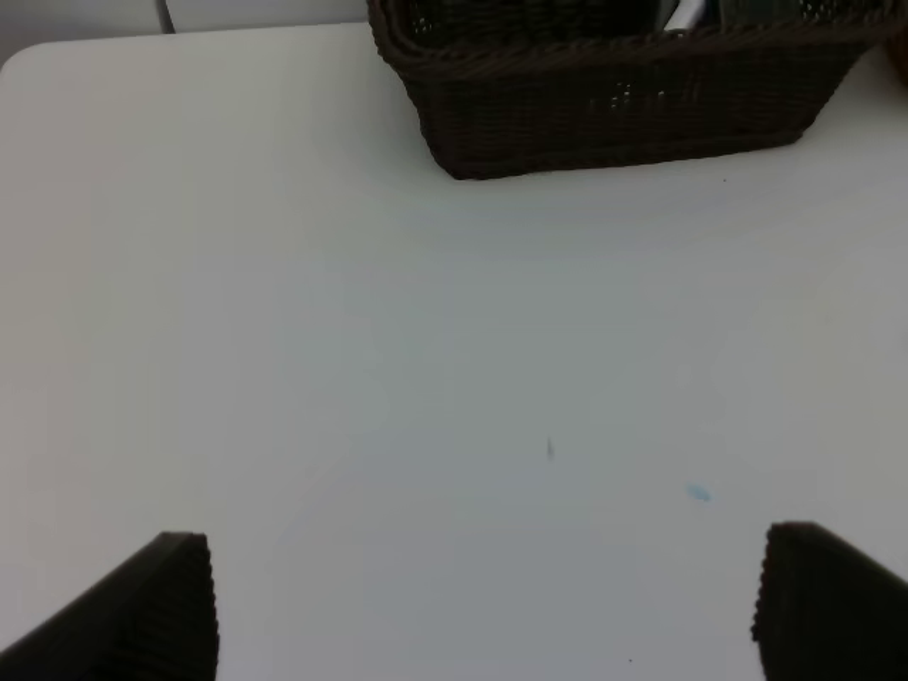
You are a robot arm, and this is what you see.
Tell me which way, left or right, the TCP should go for the dark basket located at (624, 107).
a. right b. left

a

If the hand keeps moving straight where it points, how far until the fingertips are level with the dark basket located at (624, 107)?
a. 16.0in b. 27.5in

a

